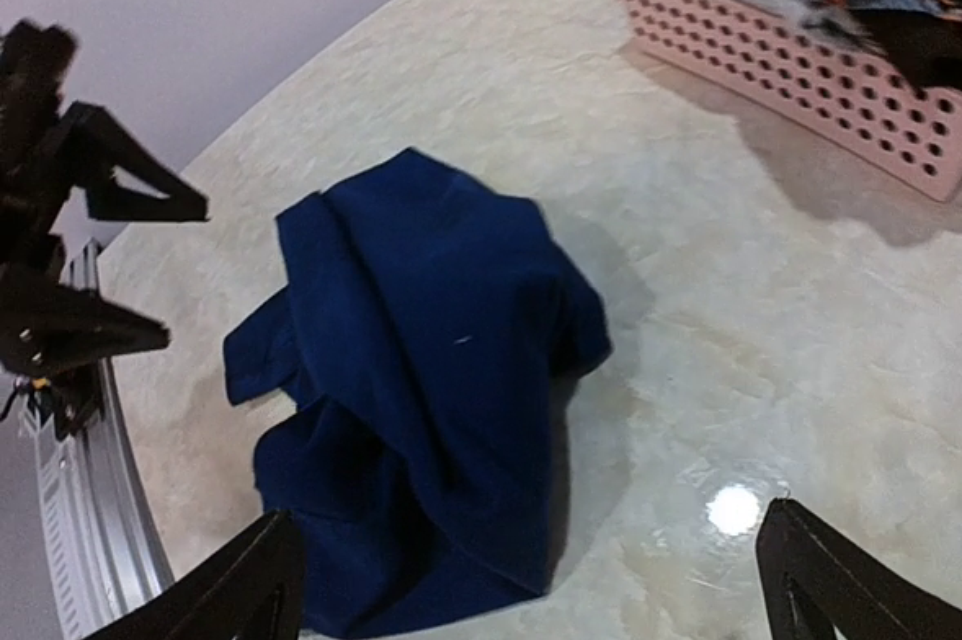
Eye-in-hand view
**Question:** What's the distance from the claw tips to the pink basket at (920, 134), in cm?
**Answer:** 27.7 cm.

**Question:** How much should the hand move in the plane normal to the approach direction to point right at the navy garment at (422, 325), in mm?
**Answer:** Left: 41 mm, down: 26 mm.

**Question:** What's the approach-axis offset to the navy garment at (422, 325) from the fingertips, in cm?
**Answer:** 12.0 cm.

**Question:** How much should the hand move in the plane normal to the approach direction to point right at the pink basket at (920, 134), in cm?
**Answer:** Right: 20.7 cm, up: 4.7 cm.

